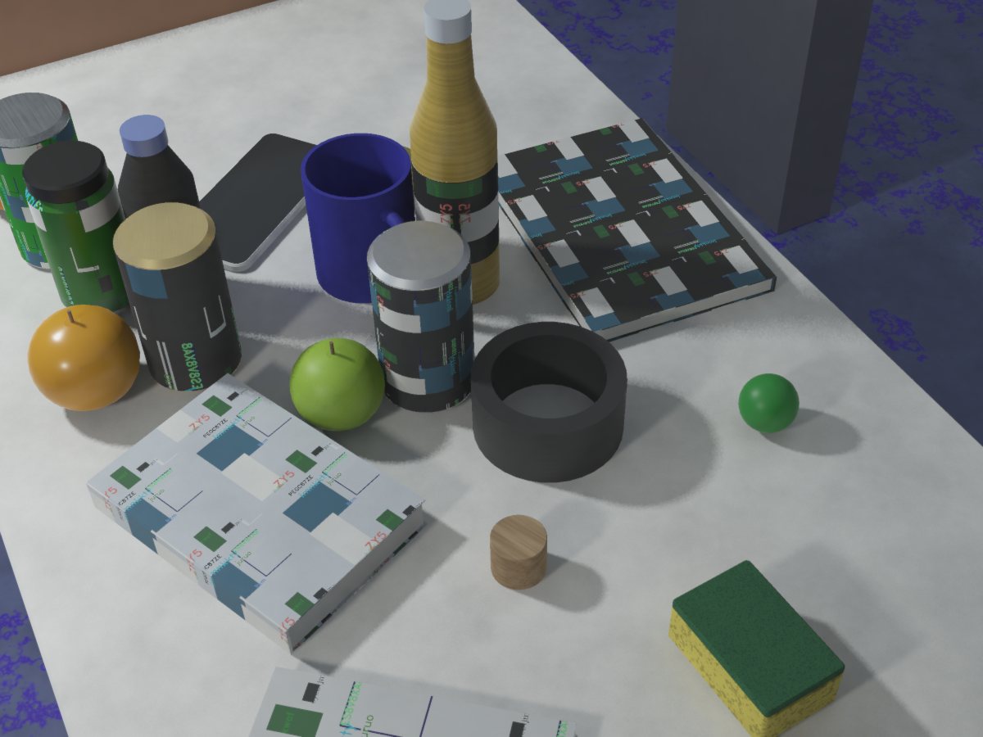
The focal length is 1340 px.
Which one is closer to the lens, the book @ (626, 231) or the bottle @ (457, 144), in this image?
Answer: Should be the bottle.
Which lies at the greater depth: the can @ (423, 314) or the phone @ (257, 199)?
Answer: The phone, by depth.
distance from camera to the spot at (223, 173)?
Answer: Approximately 43.8 inches.
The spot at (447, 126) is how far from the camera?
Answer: 34.9 inches or so.
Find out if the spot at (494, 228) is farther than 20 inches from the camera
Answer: Yes
